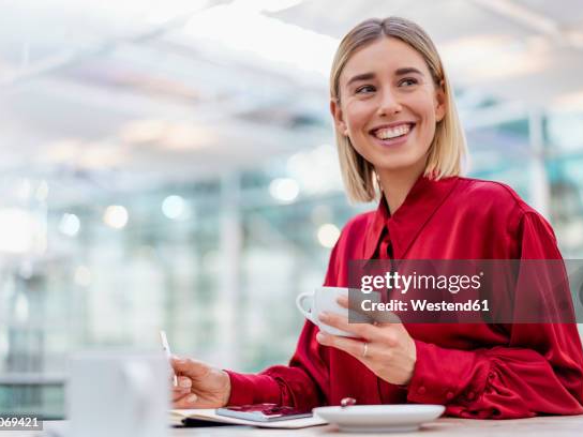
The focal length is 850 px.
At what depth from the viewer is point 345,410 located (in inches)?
43.8

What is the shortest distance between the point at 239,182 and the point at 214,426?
960 centimetres

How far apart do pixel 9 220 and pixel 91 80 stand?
4.55m

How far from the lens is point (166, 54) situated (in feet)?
19.4

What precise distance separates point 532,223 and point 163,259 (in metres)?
10.7

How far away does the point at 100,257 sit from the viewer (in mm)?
12430

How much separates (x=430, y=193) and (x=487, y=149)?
22.9ft

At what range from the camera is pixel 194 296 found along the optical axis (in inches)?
455

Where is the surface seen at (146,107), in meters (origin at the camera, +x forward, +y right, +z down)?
(6.90, -1.18, -0.90)

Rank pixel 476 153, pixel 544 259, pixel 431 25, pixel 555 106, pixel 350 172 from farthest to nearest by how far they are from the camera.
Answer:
pixel 476 153 > pixel 555 106 > pixel 431 25 > pixel 350 172 > pixel 544 259

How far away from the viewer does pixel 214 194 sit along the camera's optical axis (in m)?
11.0

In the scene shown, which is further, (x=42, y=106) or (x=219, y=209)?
(x=219, y=209)

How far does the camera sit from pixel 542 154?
8.11m

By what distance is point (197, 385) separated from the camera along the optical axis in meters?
1.52

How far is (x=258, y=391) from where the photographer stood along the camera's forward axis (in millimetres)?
1604

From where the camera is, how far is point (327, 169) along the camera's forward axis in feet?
31.5

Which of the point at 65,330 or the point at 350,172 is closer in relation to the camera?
the point at 350,172

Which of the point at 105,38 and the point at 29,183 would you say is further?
the point at 29,183

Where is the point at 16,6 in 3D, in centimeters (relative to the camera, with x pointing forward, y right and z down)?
(464, -150, -115)

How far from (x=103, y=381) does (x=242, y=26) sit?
14.0 feet

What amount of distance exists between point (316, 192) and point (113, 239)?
375cm

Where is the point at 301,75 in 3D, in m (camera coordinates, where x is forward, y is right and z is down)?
(6.26, 0.07, -1.05)

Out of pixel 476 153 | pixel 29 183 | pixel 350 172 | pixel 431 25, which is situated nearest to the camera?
pixel 350 172
